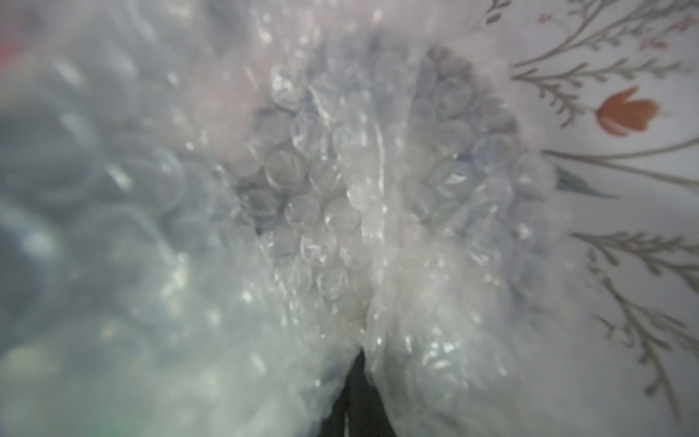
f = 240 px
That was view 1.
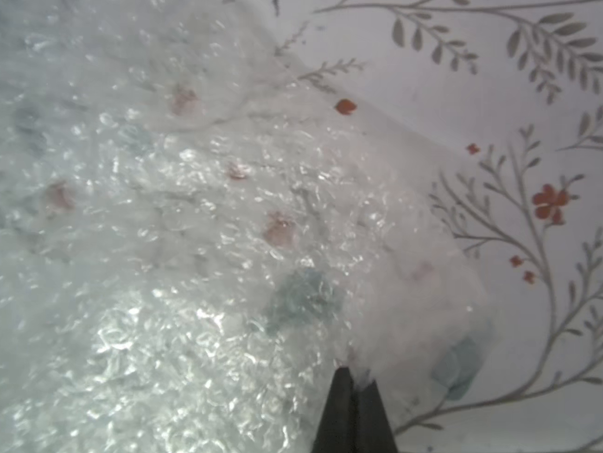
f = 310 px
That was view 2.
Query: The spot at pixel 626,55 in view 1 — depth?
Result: 2.6 inches.
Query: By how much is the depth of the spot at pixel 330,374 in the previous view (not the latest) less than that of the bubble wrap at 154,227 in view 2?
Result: 1.6 inches.
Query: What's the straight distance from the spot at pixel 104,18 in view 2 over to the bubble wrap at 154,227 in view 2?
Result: 2.9 inches.
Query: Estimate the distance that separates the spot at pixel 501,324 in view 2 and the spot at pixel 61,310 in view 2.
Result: 6.1 inches.
